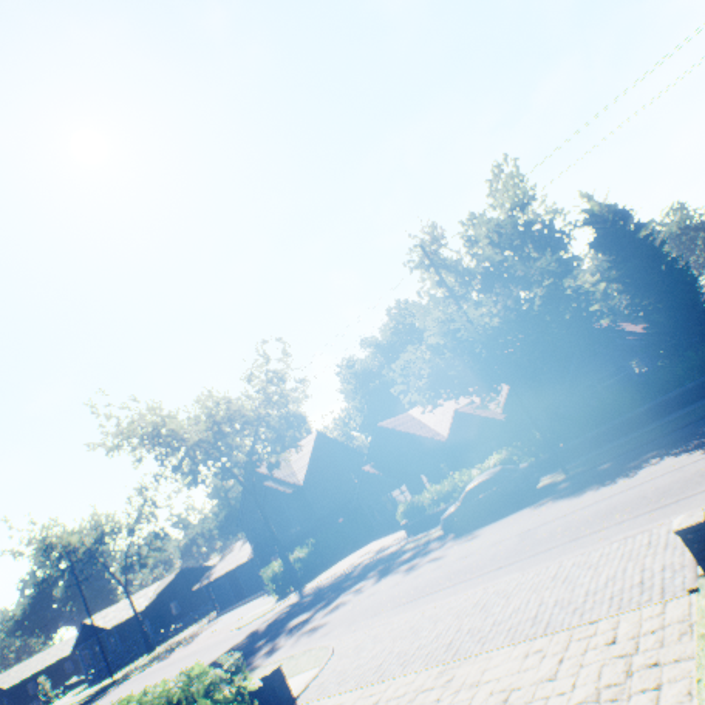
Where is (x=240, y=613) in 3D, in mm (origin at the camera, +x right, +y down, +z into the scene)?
(-9325, 21857, 41985)

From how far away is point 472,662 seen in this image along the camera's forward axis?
915 cm

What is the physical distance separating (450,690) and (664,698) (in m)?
4.02

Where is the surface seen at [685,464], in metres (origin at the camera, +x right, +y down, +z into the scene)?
(9.05, 3.05, 13.19)

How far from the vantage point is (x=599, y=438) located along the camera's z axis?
22333 mm

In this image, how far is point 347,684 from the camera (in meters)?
11.7

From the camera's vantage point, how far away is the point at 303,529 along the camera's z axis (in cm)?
4546

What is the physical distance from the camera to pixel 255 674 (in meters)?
17.2

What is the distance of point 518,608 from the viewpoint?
10168 mm

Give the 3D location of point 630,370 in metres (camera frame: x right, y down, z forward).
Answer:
(16.66, 1.10, 29.18)

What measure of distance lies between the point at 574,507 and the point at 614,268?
13332 millimetres

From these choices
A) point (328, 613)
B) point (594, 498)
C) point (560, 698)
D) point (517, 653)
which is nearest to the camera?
point (560, 698)

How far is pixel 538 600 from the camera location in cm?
997

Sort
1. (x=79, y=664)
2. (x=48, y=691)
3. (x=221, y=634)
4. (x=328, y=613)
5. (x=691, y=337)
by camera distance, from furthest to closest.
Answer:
1. (x=79, y=664)
2. (x=48, y=691)
3. (x=221, y=634)
4. (x=691, y=337)
5. (x=328, y=613)

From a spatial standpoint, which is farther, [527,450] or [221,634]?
[221,634]

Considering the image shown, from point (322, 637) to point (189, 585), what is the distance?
5781cm

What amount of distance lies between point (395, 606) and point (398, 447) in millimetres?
24502

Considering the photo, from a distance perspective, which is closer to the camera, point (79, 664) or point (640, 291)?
point (640, 291)

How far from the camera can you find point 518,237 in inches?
910

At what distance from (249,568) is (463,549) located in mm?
39632

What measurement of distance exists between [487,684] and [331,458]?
44.0 meters

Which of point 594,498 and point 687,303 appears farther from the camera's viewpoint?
point 687,303

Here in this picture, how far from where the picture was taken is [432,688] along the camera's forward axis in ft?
29.7
